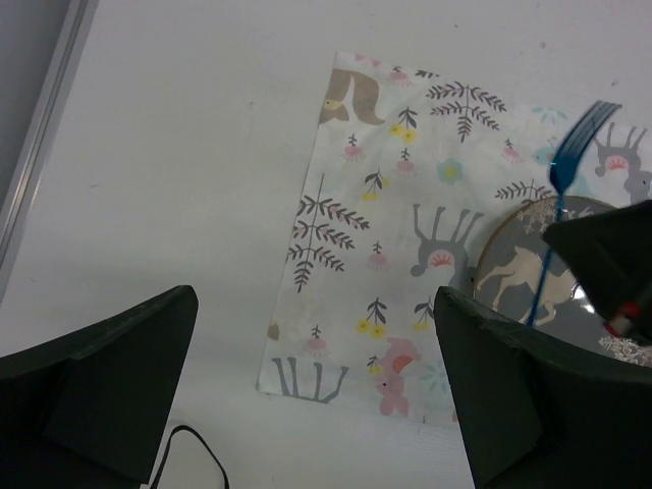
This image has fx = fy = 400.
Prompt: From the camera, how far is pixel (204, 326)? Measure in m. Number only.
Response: 0.373

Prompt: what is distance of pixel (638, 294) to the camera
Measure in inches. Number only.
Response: 7.2

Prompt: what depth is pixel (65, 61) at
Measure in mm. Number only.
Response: 394

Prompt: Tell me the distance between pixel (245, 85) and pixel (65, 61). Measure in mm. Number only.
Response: 181

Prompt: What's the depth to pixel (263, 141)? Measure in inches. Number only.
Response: 15.5

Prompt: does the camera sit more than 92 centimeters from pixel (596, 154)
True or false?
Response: False.

